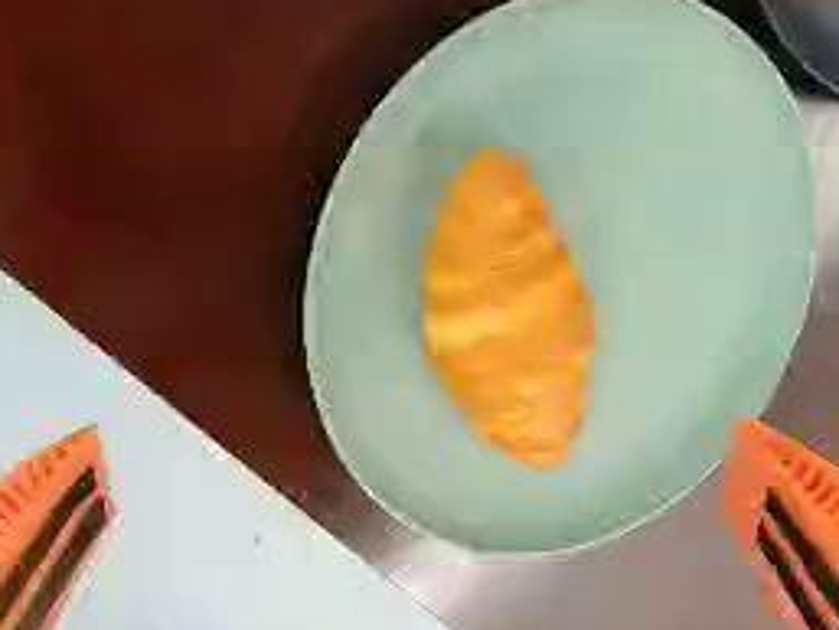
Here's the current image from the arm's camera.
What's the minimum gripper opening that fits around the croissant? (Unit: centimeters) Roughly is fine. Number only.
7

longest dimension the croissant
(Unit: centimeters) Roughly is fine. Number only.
12

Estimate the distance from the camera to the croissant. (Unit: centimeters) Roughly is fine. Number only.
30

